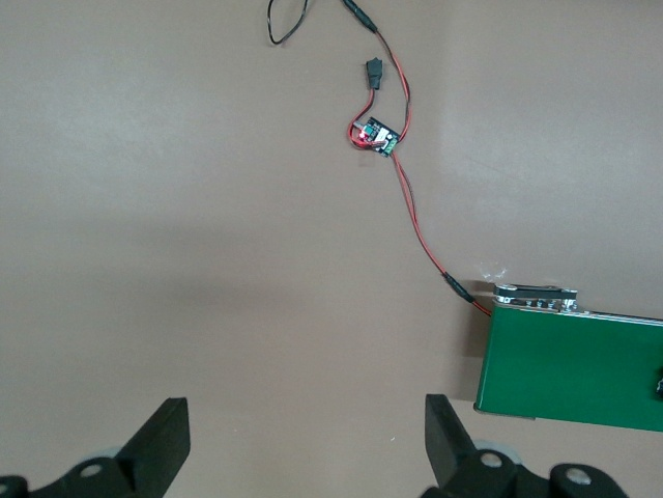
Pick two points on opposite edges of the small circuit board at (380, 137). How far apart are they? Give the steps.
True size ~ 5.8 cm
Edges: (358, 123), (394, 146)
Size in the image = sqrt((394 - 358)**2 + (146 - 123)**2) = 43 px
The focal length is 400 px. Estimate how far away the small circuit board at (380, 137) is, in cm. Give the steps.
Distance from the camera = focal length * true size / size in the image = 400 * 5.8 / 43 = 54.0 cm
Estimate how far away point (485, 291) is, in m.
0.591
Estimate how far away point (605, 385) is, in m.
0.533
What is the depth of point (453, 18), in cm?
52.8
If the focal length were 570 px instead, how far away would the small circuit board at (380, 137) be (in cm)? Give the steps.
Distance from the camera = focal length * true size / size in the image = 570 * 5.8 / 43 = 76.9 cm
